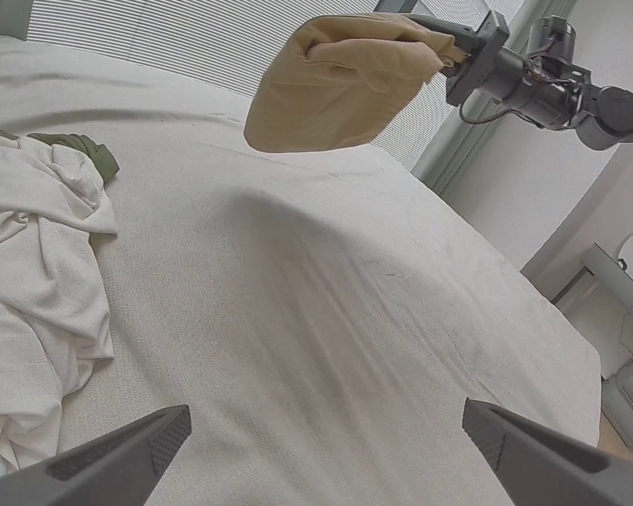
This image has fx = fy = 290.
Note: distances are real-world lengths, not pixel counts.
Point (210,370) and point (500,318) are 533 mm apart.
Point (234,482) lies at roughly 140 mm from the camera.
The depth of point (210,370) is 192 mm.
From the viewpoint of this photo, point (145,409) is 149 mm away.
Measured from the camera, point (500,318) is 500 mm away.
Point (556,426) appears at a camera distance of 317 mm.
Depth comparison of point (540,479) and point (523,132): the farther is point (523,132).
